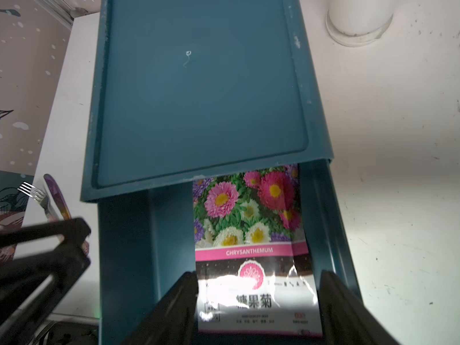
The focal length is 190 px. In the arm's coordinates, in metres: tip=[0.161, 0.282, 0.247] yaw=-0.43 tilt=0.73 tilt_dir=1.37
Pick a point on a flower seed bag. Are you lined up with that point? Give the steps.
Flower seed bag: pixel (249, 239)
Spot straight below the gripper: (274, 256)
Offset right in the image ≈ -0.023 m
Offset up in the image ≈ 0.012 m
Image right, in the arm's axes = (cos(yaw), sin(yaw)) = (cos(-0.43), sin(-0.43)) = (0.909, -0.417)
Image up, in the arm's axes = (-sin(yaw), cos(yaw)) = (0.417, 0.909)
Move = offset right × image right + offset up × image up = -0.023 × (0.909, -0.417) + 0.012 × (0.417, 0.909) = (-0.016, 0.020) m
New position = tip + move = (0.161, 0.282) + (-0.016, 0.020) = (0.145, 0.302) m
Distance to move = √((-0.016)² + 0.020²) = 0.026 m
Lined up (within 0.02 m)? 0.026 ≥ 0.02, so no
